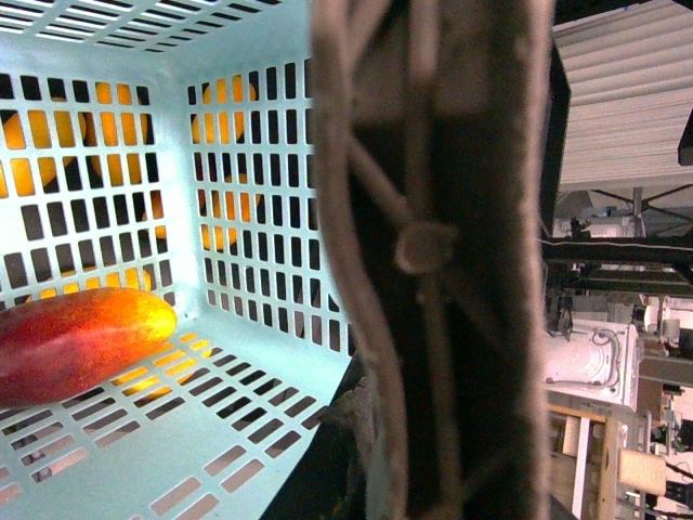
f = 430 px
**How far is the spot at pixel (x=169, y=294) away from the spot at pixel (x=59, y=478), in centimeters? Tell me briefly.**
The distance from the spot at pixel (x=169, y=294) to the spot at pixel (x=59, y=478) is 15.2 cm.

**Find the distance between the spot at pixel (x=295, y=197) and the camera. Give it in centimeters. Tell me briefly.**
Looking through the camera, the spot at pixel (x=295, y=197) is about 28.2 cm away.

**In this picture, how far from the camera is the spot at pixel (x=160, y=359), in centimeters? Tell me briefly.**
Seen from the camera, the spot at pixel (x=160, y=359) lies at a depth of 30.7 cm.

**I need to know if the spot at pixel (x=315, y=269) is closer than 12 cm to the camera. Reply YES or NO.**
NO

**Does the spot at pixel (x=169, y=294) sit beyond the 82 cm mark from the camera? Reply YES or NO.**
NO

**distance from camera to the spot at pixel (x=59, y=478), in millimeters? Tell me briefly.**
From the viewpoint of this photo, the spot at pixel (x=59, y=478) is 216 mm away.

